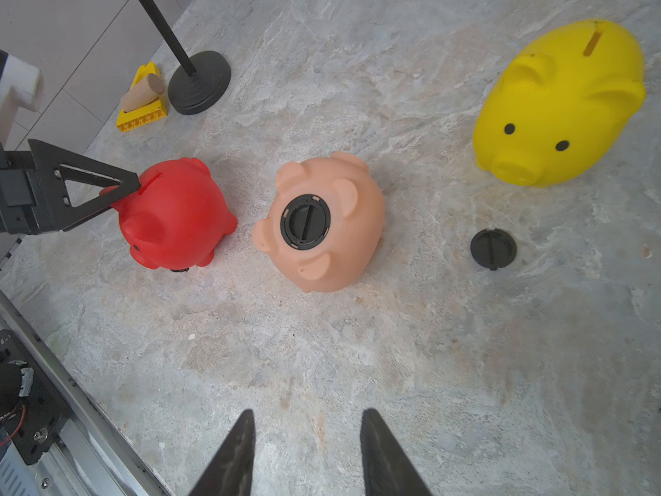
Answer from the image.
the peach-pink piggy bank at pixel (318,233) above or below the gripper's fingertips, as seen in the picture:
above
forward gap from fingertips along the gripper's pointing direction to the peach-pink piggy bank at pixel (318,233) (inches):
5.9
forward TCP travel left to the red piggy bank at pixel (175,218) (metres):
0.220
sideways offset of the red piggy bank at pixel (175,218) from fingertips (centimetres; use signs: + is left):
+14.2
